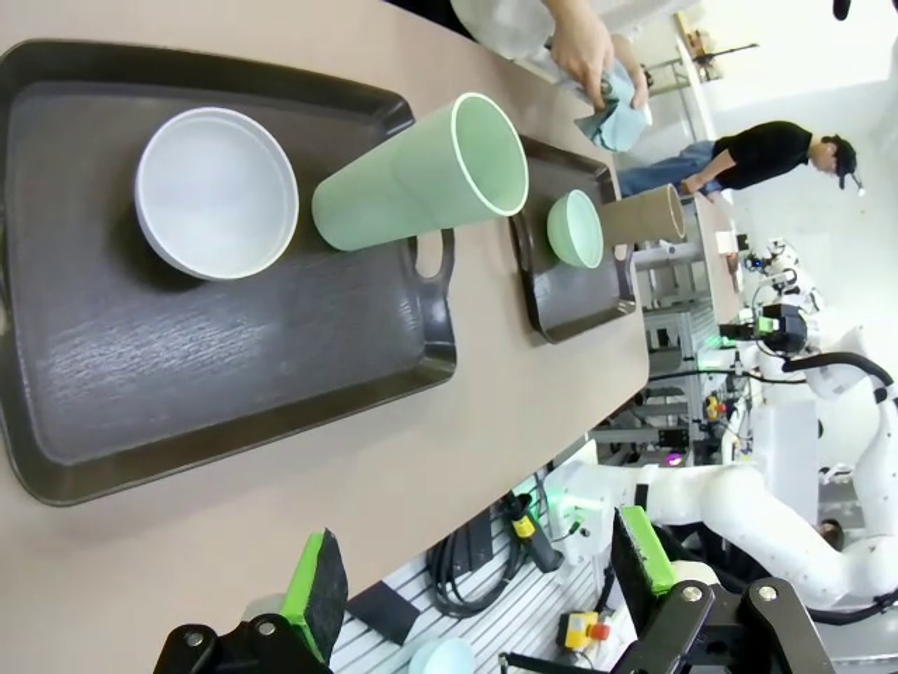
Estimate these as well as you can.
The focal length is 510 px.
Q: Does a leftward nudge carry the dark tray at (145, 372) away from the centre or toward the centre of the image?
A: away from the centre
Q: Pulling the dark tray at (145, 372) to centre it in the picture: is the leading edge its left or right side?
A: right
